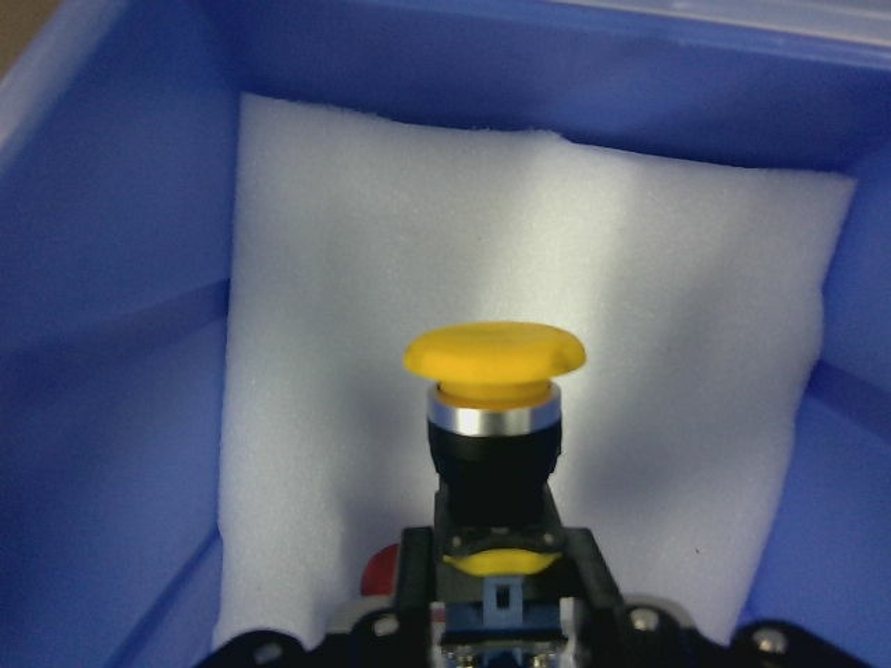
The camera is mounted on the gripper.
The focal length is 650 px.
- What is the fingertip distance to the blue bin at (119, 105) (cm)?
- 13.3 centimeters.
